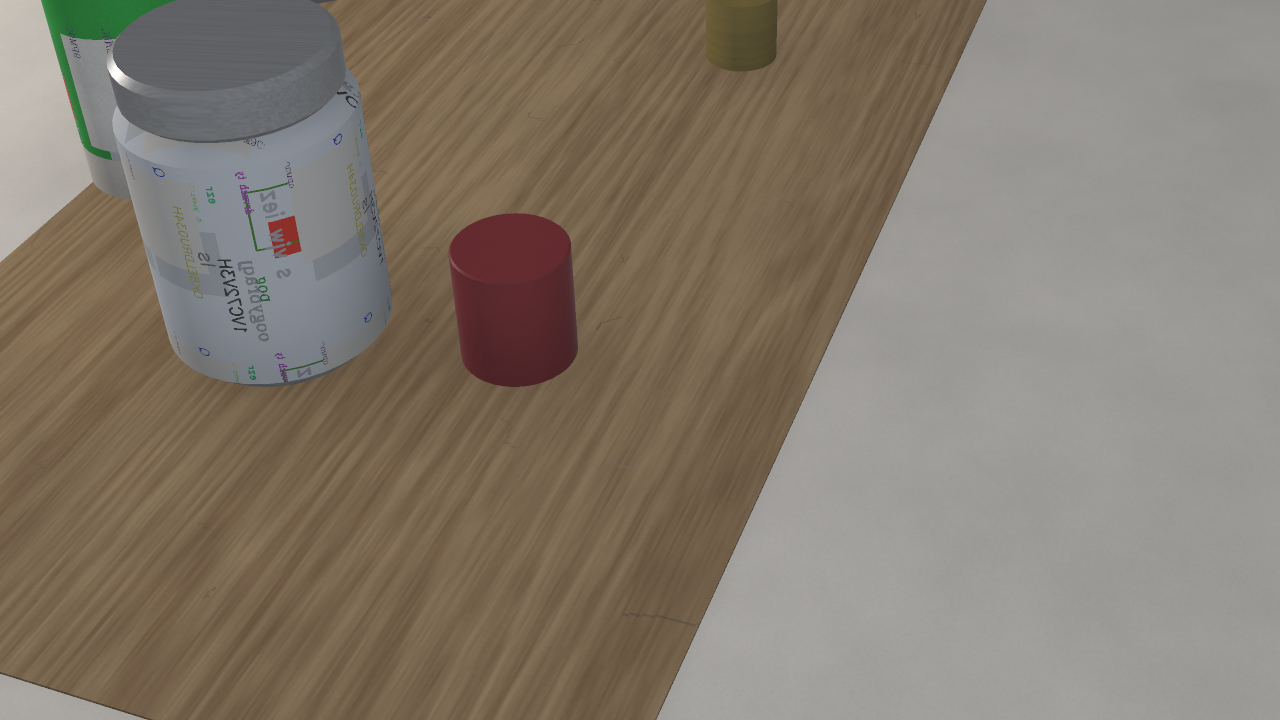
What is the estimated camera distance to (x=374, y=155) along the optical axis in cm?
56.5

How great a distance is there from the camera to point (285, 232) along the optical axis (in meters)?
0.432

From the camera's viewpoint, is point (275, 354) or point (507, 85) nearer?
point (275, 354)

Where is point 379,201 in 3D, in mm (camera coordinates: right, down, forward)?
(-86, -53, 542)

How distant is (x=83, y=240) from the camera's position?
529 mm

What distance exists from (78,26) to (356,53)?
0.133 metres

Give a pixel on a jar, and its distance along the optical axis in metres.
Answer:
[251, 186], 0.420 metres

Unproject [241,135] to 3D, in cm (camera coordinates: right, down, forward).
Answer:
(-10.1, -5.7, 41.3)

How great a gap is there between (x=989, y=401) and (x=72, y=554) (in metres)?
0.248

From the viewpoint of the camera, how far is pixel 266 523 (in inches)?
16.72

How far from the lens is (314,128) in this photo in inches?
16.72

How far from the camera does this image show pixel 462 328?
0.461 meters

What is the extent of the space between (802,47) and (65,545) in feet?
1.082

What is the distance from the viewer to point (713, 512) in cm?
42.3

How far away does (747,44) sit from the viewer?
0.596 metres

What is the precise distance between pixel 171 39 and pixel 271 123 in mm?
40

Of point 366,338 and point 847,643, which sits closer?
point 847,643

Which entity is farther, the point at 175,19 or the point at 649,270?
the point at 649,270
